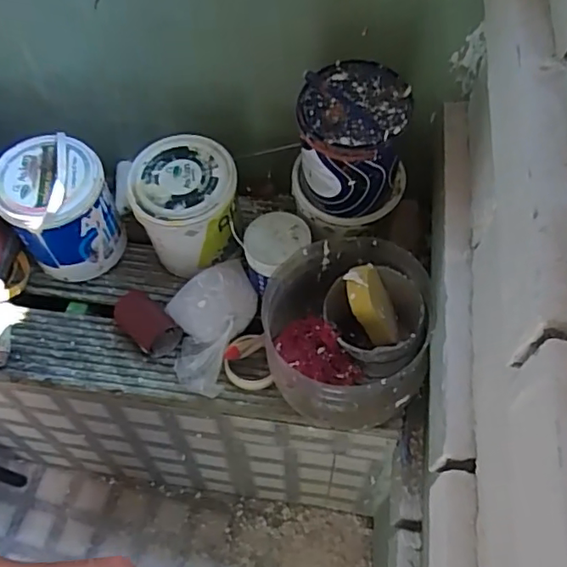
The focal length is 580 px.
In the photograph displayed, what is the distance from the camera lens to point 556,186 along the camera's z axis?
1.515 feet

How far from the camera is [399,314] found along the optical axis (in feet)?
2.918

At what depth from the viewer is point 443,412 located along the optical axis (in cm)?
65.5

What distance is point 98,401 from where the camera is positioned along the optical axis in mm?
972

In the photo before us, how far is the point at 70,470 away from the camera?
1.378 m

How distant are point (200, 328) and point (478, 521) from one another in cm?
52.0

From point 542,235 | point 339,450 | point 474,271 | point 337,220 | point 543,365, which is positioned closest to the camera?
point 543,365

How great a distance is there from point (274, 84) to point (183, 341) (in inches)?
18.72

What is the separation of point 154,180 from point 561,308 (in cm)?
68.7

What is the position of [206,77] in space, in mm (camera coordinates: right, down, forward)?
(-139, -371, 1050)

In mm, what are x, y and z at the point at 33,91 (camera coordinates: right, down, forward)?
(-461, -355, 1072)

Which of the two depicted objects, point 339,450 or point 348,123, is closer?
point 348,123

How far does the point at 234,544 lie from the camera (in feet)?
4.240

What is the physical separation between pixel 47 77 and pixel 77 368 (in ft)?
1.747

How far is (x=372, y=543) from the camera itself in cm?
127.5

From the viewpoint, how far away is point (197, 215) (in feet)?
2.968

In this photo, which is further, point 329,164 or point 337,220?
point 337,220

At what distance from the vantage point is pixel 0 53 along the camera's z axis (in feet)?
3.360

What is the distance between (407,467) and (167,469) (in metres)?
0.587

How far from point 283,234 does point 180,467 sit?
59.9 cm

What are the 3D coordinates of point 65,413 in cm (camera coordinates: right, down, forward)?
(-39.9, 23.9, 105.0)

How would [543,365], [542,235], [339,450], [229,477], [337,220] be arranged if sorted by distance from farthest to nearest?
1. [229,477]
2. [339,450]
3. [337,220]
4. [542,235]
5. [543,365]
